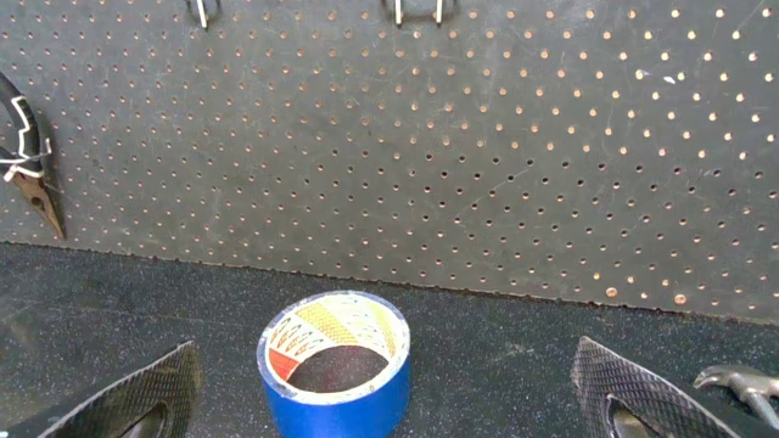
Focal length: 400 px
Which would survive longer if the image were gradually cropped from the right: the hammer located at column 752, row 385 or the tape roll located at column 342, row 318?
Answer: The tape roll.
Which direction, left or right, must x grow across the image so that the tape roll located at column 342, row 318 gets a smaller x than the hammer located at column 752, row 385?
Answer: Right.
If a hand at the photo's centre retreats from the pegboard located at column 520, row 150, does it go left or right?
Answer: Left.
